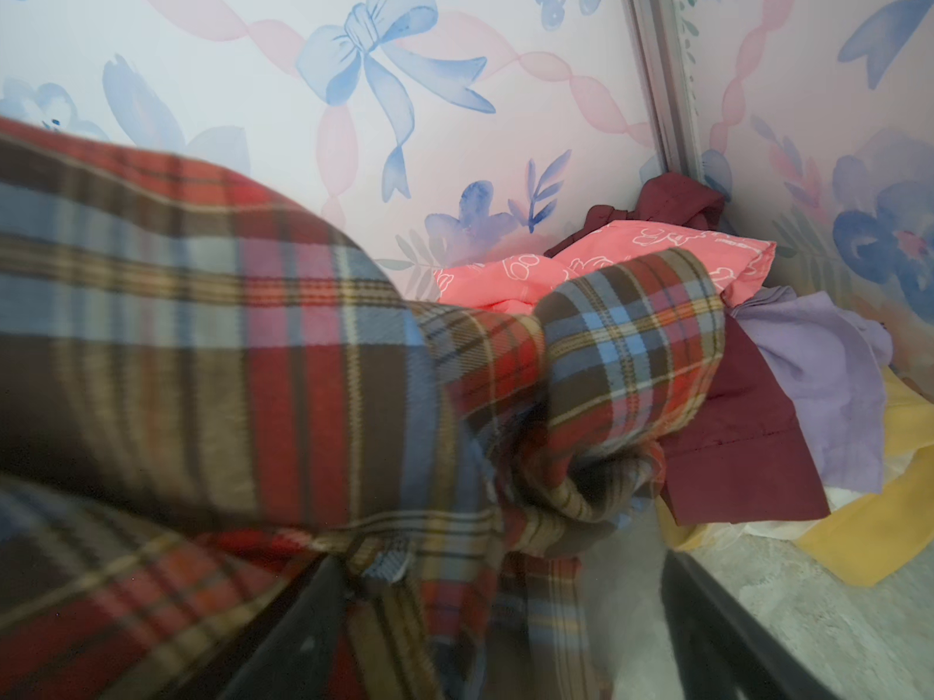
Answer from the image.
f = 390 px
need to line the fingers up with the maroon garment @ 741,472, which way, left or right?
right
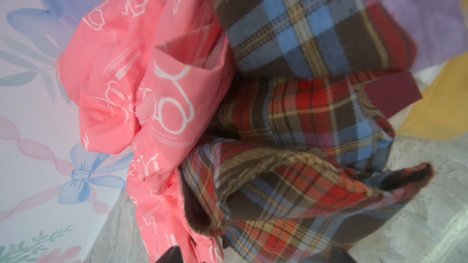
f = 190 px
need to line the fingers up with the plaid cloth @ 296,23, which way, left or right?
right
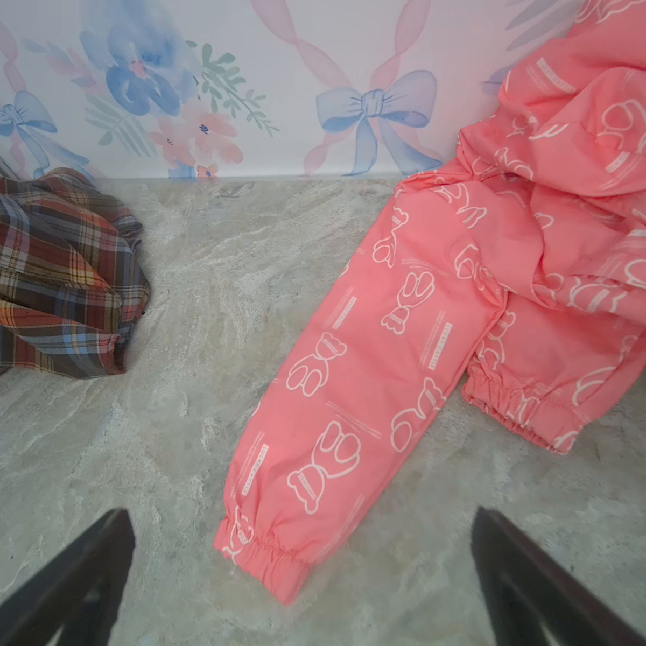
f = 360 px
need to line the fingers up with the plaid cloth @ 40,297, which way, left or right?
left
